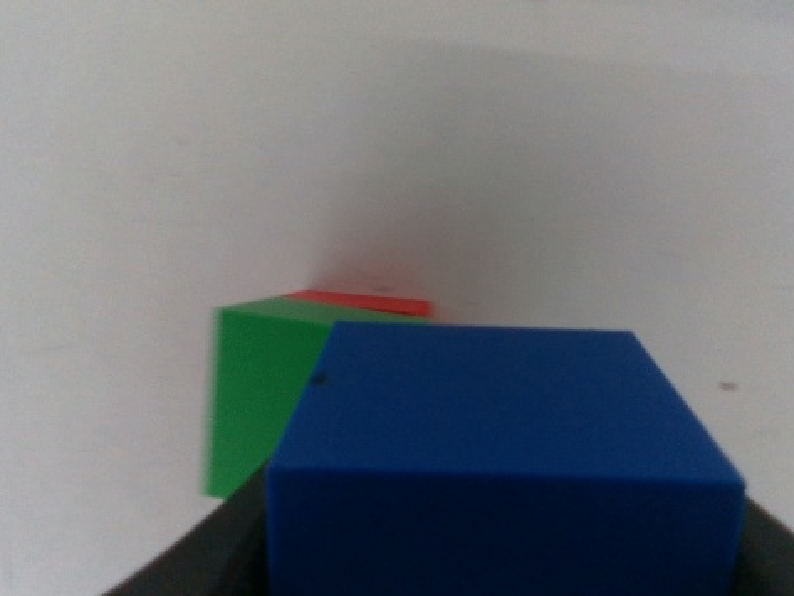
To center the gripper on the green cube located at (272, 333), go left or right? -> left
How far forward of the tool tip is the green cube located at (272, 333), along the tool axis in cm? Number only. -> 6.0
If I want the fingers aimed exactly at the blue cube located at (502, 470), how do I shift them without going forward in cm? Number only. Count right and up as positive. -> (0.1, 2.2)
